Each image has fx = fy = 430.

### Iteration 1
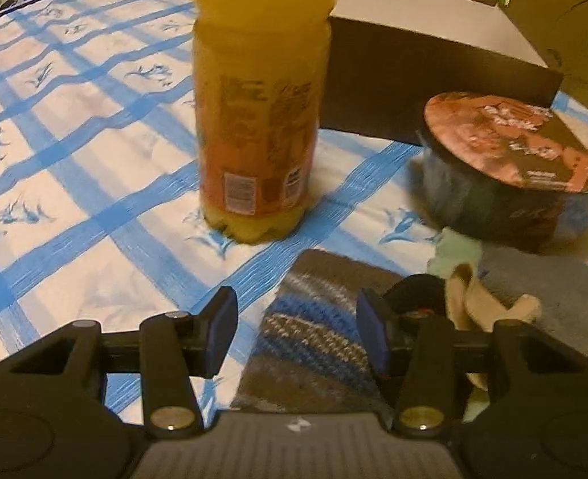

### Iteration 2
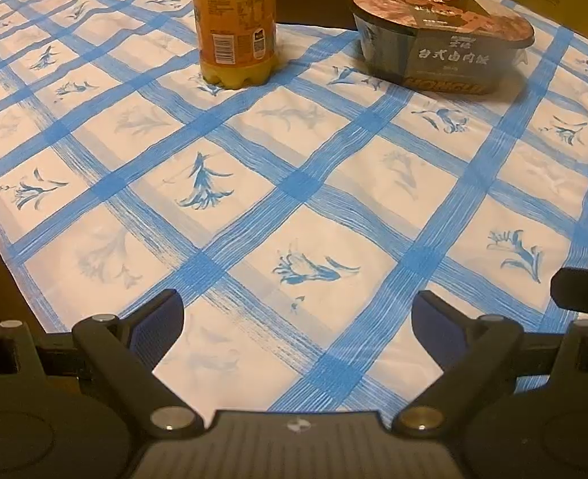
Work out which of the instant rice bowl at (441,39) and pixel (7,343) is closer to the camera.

The closer one is pixel (7,343).

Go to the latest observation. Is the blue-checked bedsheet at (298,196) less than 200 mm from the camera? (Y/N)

N

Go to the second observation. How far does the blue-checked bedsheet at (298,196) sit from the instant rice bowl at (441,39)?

approx 214 mm

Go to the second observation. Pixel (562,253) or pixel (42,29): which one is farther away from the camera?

Pixel (42,29) is further.

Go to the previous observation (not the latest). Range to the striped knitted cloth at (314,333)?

Close to 243 mm.

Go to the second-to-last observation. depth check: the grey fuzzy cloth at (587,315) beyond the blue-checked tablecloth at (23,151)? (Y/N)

N

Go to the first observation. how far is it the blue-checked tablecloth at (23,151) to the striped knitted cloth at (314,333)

That's roughly 329 mm.

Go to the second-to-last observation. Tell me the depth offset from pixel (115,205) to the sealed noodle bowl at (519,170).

Looks like -58 mm.

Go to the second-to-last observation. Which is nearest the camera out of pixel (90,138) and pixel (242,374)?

It's pixel (242,374).

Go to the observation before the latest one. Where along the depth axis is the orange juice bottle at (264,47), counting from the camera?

The camera is 213 mm from the orange juice bottle at (264,47).

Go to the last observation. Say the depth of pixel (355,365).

Roughly 254 mm.

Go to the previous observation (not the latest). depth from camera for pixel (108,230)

Approximately 305 mm.

